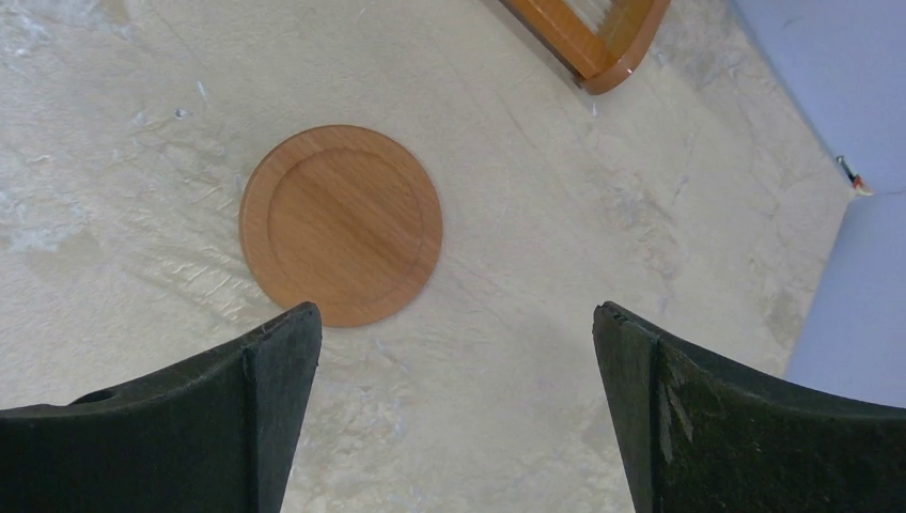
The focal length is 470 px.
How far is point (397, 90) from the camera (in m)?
0.220
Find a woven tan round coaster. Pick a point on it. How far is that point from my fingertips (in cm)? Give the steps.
Where the fingertips would meet: pixel (456, 311), depth ≈ 15.0 cm
Woven tan round coaster: pixel (341, 227), depth ≈ 20.6 cm
Forward = object depth − fingertip depth = 20.6 − 15.0 = 5.6 cm
Right of the fingertips ≈ -5.2 cm
Down from the fingertips ≈ -3.2 cm
Distance = √(forward² + right² + down²) = √(5.6² + (-5.2)² + (-3.2)²) = 8.3 cm
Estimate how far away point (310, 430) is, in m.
0.209
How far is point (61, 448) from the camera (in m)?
0.053
